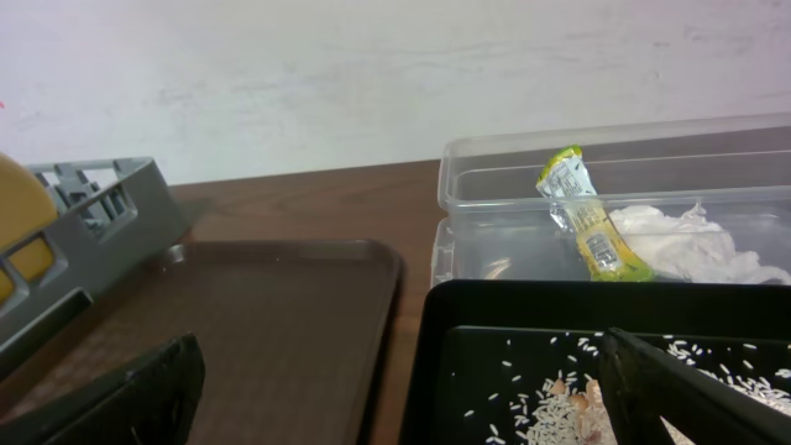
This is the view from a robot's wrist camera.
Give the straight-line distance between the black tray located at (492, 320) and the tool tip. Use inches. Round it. 9
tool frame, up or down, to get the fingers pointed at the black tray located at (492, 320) down
